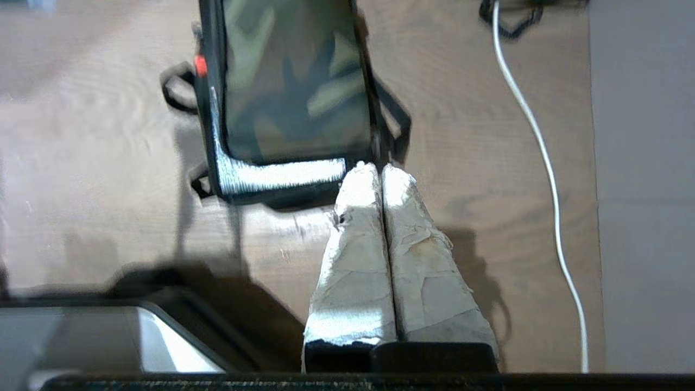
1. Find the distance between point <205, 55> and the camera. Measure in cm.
45.1
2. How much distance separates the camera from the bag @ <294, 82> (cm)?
42.2
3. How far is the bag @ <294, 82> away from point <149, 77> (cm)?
35.1
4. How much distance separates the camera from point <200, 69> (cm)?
47.1
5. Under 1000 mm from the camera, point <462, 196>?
yes
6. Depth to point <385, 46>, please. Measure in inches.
23.5
